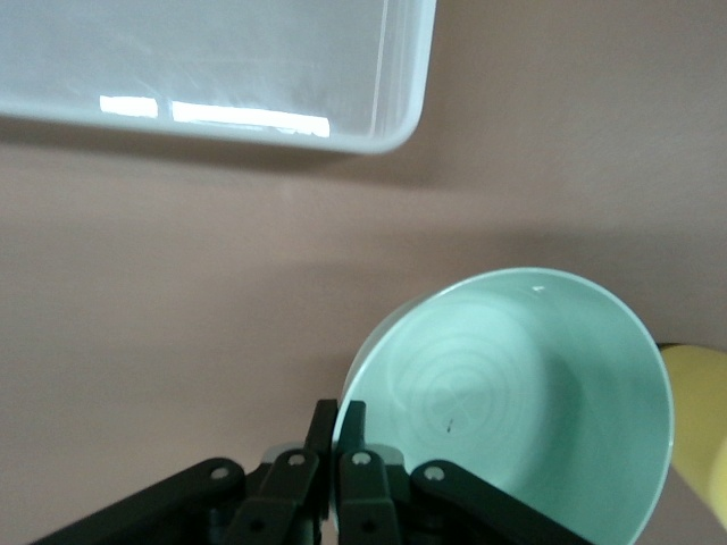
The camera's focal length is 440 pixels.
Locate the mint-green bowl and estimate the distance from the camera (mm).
column 521, row 397, 186 mm
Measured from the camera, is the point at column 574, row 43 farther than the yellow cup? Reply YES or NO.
YES
